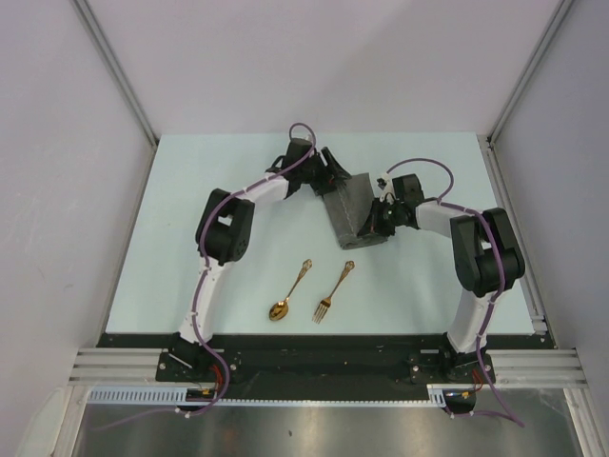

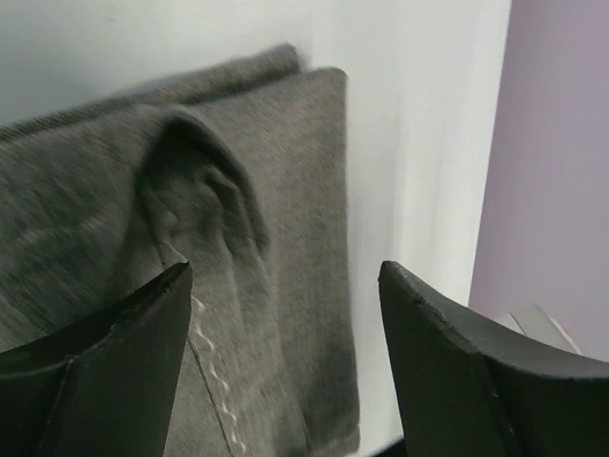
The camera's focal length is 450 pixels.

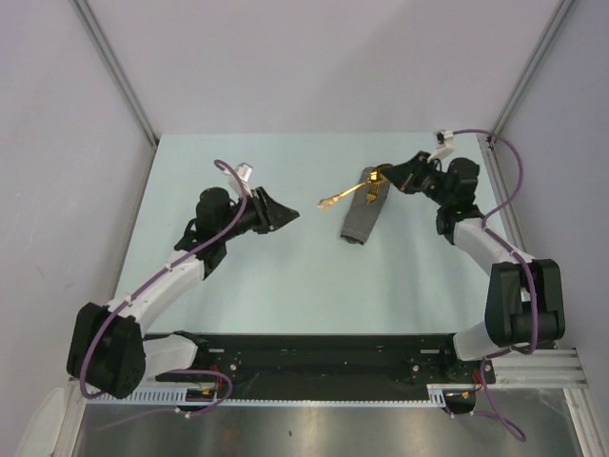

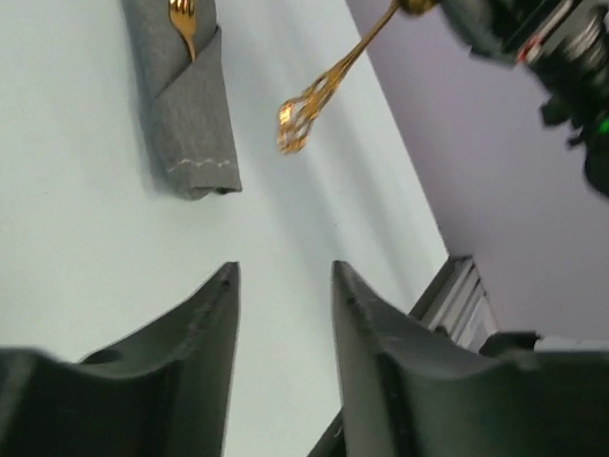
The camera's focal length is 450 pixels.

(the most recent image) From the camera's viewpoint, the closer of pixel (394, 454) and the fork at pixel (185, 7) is pixel (394, 454).
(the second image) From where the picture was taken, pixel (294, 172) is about 8 inches away.
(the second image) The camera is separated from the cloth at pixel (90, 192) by 5 inches.
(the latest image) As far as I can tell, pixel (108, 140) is 13 inches from the camera.
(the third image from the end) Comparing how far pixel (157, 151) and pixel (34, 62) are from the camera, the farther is pixel (157, 151).
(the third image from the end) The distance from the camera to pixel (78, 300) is 5 inches.
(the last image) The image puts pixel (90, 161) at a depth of 12 inches.
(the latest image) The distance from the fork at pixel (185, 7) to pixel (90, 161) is 7 inches.
